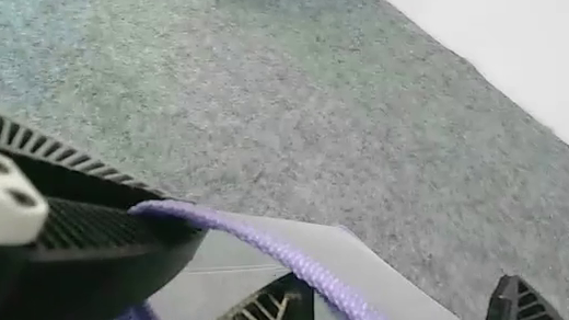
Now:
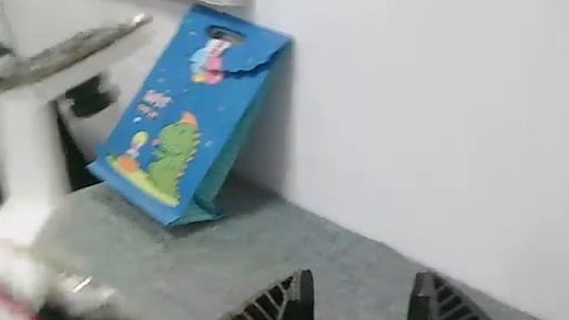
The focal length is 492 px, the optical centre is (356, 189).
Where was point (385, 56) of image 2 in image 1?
out of view
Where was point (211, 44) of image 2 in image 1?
out of view
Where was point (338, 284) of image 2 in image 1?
[409, 95]
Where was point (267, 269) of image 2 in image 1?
[331, 57]
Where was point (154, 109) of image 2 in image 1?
out of view
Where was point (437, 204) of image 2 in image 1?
[555, 26]
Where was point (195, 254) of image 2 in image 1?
[250, 19]
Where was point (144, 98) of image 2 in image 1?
out of view
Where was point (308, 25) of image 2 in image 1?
out of view
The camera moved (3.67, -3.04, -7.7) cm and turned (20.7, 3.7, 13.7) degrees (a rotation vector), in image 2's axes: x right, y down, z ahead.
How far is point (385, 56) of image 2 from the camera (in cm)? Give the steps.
Match in image 1: out of view, so can't triangulate
Depth ≈ 53.5 cm
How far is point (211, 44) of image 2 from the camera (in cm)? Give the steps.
Match in image 1: out of view, so can't triangulate
Depth ≈ 65.1 cm
